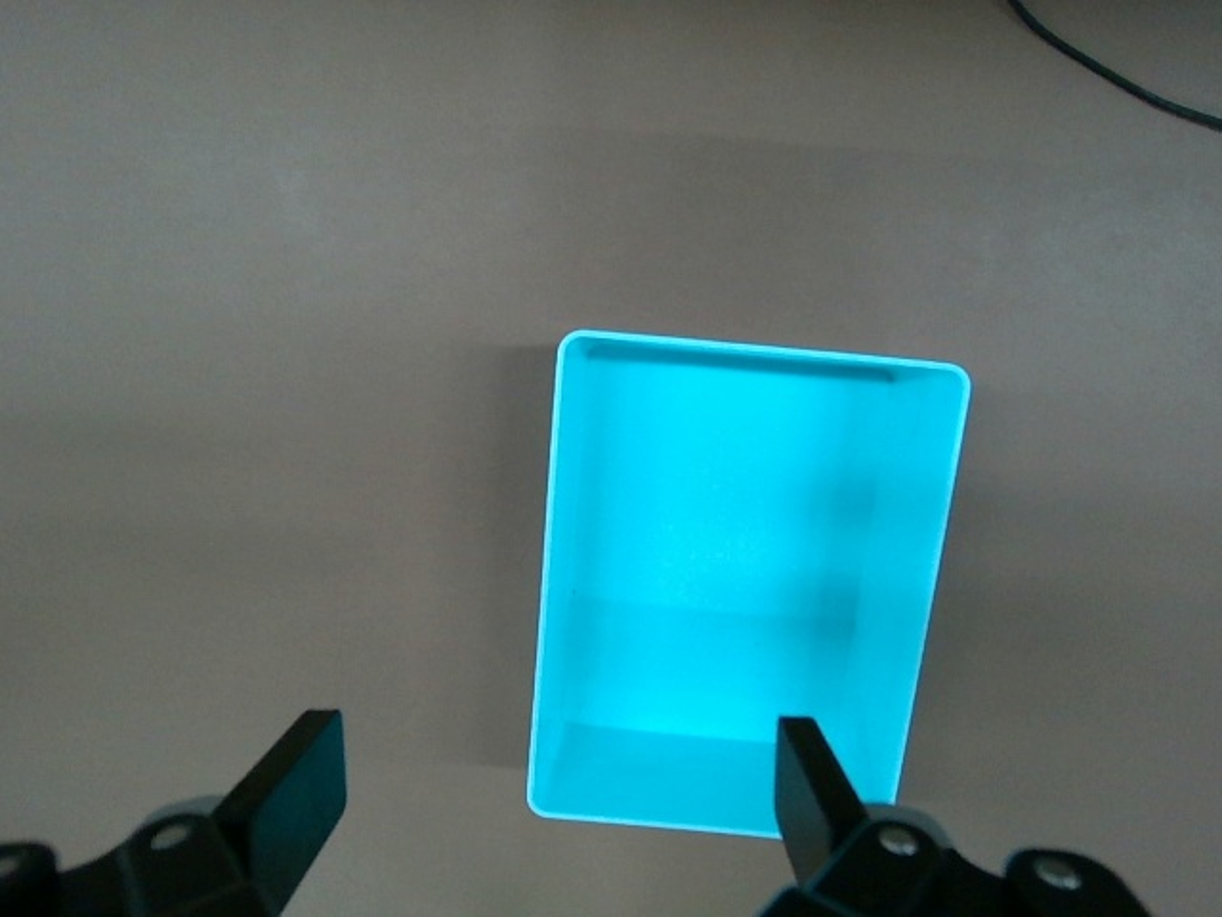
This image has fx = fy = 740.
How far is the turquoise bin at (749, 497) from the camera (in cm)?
49.7
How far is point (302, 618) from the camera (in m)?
0.571
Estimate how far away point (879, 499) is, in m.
0.530
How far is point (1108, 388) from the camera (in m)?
0.518
